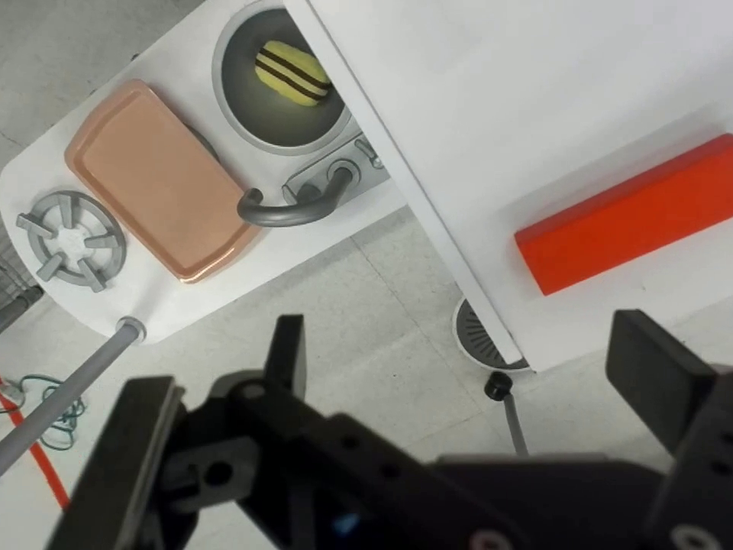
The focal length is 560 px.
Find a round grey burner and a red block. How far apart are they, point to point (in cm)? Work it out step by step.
Round grey burner: at (101, 241), depth ≈ 71.7 cm
Red block: at (641, 217), depth ≈ 22.9 cm
Gap across the image ≈ 44.4 cm
Depth gap = 71.7 − 22.9 = 48.8 cm
Straight-line distance = √(gap across the image² + depth gap²) = √(44.4² + 48.8²) = 66.0 cm
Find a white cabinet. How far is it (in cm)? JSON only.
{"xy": [596, 91], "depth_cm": 22.4}
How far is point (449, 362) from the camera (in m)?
1.255
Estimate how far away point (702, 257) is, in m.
0.244
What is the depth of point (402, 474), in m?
0.083
